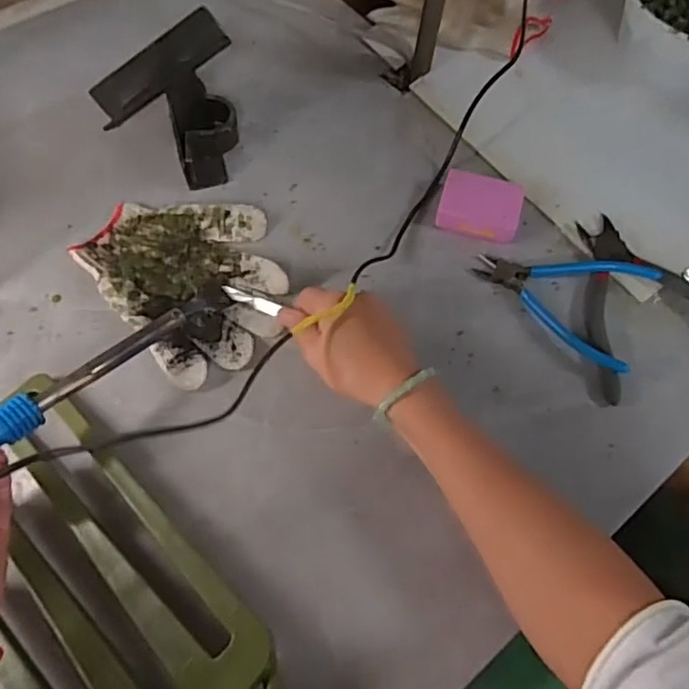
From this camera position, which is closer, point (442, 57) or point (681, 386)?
point (681, 386)

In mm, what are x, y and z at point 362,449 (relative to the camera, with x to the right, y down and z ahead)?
(14, 78, 457)

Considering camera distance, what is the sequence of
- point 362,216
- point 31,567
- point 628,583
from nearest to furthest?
point 628,583 → point 31,567 → point 362,216

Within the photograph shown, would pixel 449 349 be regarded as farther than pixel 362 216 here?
No

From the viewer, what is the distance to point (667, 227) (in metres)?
0.537

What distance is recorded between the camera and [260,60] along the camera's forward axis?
0.635 m

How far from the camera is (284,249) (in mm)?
535

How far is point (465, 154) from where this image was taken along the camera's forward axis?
0.583m

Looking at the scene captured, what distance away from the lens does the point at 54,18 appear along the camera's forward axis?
0.675 metres

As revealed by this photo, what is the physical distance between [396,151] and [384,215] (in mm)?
83

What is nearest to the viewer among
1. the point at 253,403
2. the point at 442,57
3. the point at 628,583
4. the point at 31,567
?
the point at 628,583

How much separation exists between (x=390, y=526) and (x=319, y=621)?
0.077m

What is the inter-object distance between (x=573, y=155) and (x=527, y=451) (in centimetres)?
30.6

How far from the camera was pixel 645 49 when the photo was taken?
0.589 metres

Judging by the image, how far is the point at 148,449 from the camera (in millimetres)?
457

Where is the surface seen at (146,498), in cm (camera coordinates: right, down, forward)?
(-13.6, 10.5, 42.4)

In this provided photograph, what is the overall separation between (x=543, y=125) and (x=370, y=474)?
395mm

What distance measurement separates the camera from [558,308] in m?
0.518

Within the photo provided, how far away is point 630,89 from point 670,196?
137mm

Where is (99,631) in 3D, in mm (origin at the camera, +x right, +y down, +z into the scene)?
(-150, 175, 387)

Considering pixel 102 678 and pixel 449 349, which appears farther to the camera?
pixel 449 349

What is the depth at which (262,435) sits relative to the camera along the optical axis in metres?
0.472

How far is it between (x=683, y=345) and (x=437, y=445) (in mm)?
261
